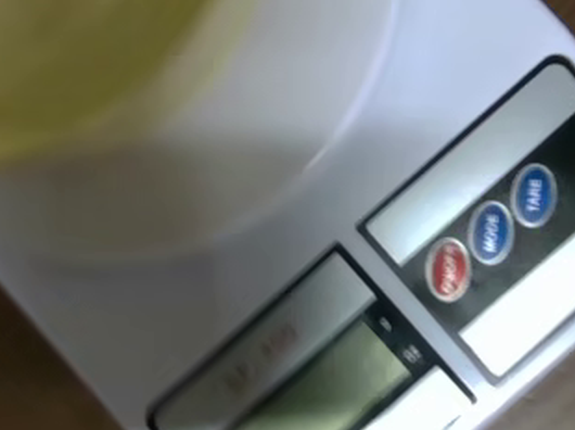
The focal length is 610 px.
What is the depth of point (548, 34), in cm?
15.0
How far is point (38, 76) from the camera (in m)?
0.132
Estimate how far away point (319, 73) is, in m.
0.141
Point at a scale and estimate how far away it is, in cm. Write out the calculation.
Pixel: (383, 306)
Edges: (97, 393), (545, 7)
Span in pixels = √((545 - 97)² + (393 - 7)²) = 591 px
True span ≈ 15.0 cm
Distance = focal length · true span / span in pixels = 610 · 15.0 / 591 = 15.5 cm
